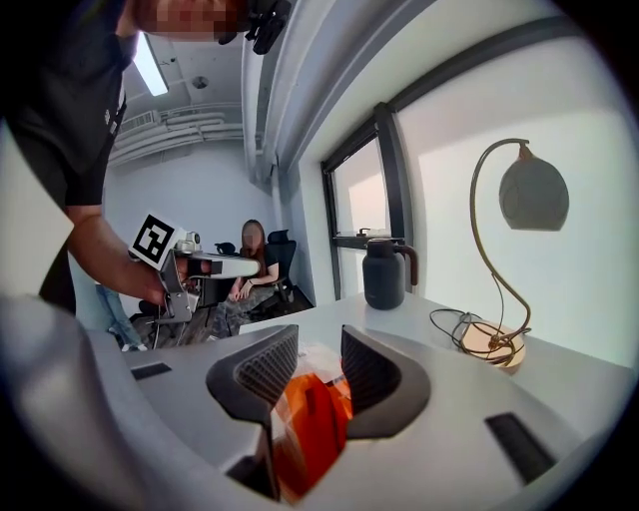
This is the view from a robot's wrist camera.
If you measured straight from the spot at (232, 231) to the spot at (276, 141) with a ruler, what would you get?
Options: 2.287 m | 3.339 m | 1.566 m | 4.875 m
1.566 m
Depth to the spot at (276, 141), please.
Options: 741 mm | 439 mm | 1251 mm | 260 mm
1251 mm
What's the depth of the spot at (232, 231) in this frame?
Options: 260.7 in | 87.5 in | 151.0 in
87.5 in
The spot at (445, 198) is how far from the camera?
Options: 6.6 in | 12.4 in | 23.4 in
23.4 in
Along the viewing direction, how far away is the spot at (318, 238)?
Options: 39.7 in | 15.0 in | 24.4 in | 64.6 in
64.6 in
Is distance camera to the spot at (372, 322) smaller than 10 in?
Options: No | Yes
No
